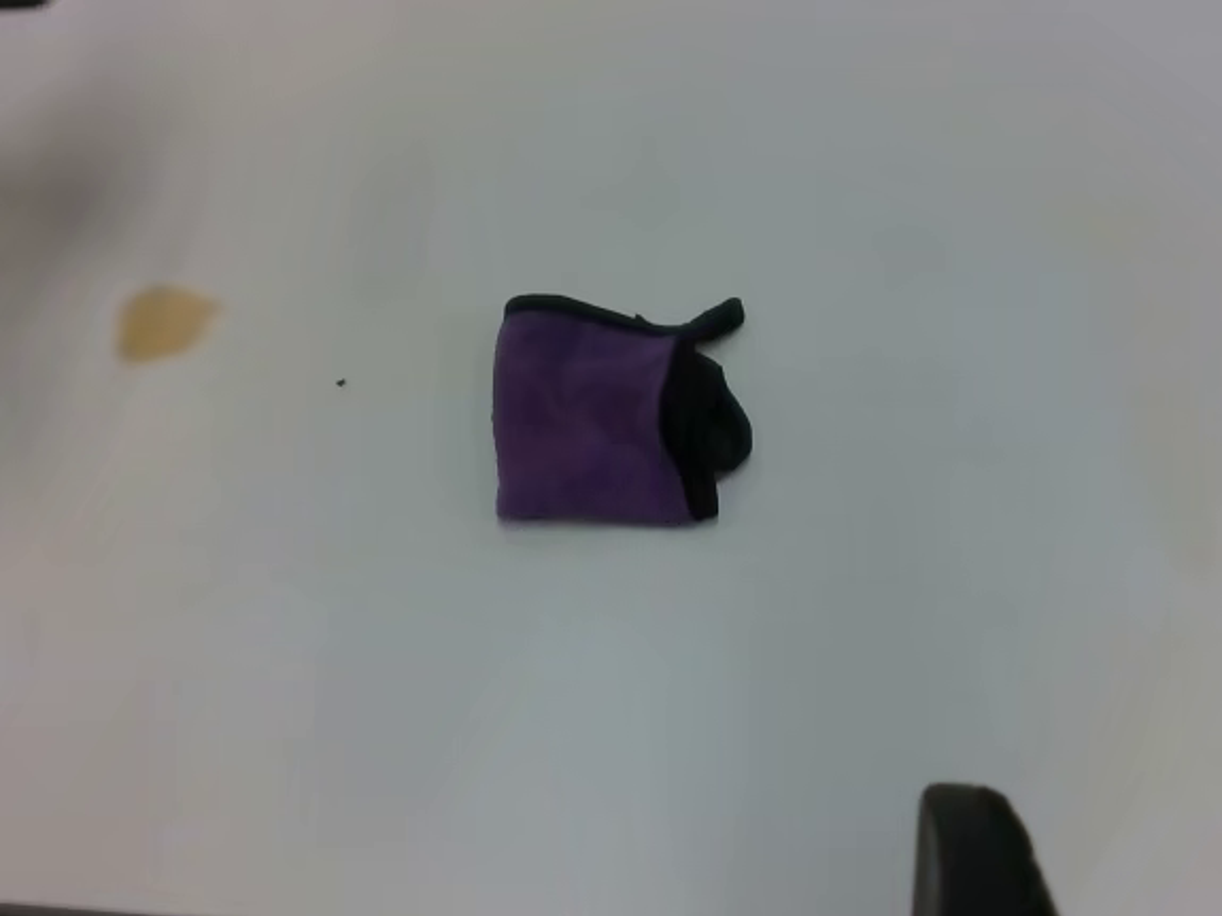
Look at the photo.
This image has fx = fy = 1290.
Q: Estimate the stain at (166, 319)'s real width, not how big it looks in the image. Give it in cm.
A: 4.1
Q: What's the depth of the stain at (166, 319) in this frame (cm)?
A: 60.8
